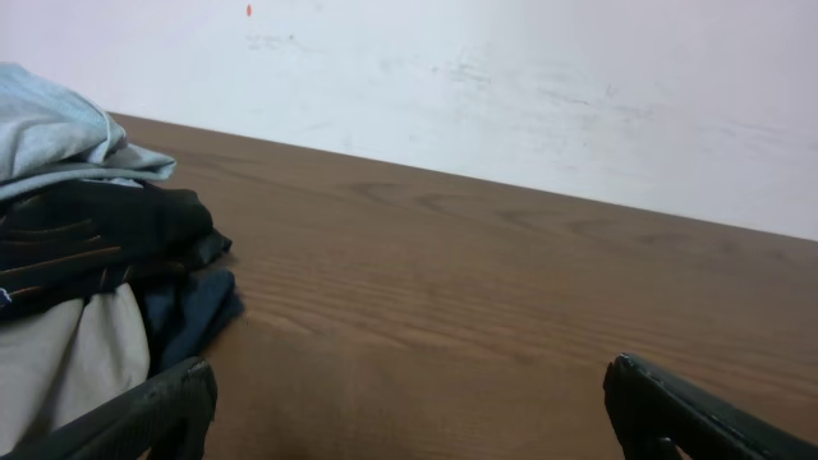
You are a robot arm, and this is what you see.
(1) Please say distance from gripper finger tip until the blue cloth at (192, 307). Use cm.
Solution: about 22.8cm
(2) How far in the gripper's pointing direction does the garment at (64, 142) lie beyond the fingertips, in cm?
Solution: about 16.2cm
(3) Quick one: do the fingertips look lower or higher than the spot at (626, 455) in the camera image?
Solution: higher
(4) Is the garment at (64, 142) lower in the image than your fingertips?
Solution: no
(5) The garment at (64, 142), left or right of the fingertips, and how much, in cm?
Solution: left 19.9cm
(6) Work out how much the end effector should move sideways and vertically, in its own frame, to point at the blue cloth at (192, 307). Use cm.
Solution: left 14.5cm, down 9.3cm
